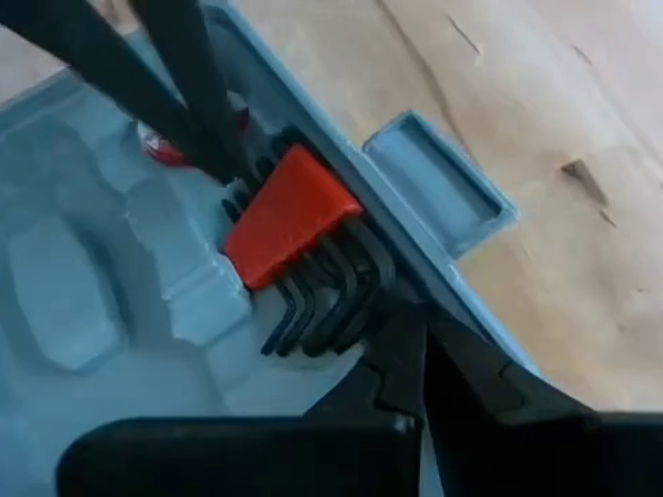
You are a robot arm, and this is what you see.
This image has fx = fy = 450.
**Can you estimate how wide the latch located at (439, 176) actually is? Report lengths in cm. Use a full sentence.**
The breadth of the latch located at (439, 176) is about 1.8 centimetres.

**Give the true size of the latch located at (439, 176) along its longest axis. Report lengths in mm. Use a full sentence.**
The physical length of the latch located at (439, 176) comes to roughly 39 millimetres.

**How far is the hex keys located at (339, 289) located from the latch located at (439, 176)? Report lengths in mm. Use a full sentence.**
The distance from the hex keys located at (339, 289) to the latch located at (439, 176) is 38 millimetres.

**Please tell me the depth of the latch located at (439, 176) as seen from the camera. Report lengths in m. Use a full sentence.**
The range from the camera to the latch located at (439, 176) is 0.110 metres.

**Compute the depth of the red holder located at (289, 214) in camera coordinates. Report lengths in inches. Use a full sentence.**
From where the picture was taken, the red holder located at (289, 214) is about 4.6 inches away.

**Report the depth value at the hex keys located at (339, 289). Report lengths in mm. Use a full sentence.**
Relative to the camera, the hex keys located at (339, 289) sits at a depth of 115 millimetres.

